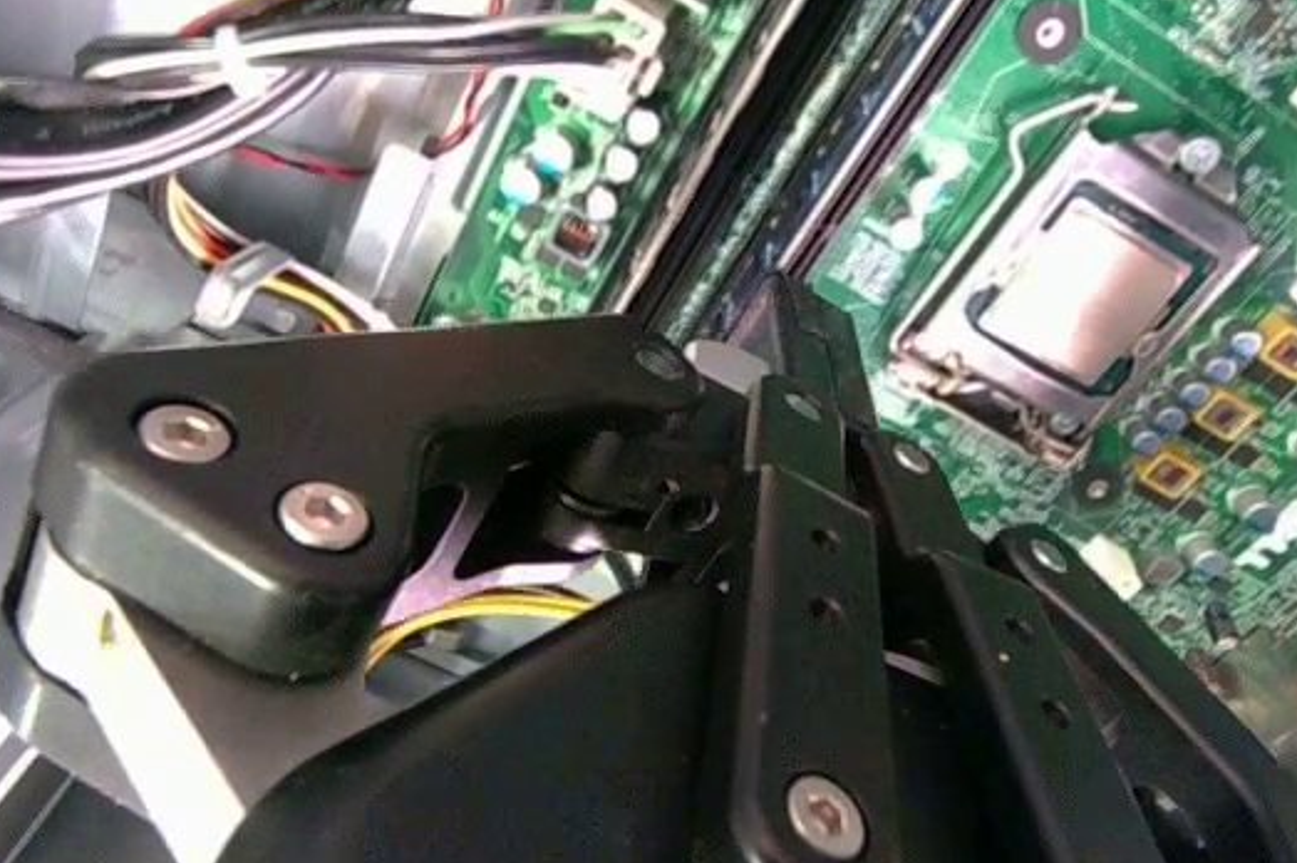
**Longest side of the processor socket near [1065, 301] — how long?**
about 67 millimetres

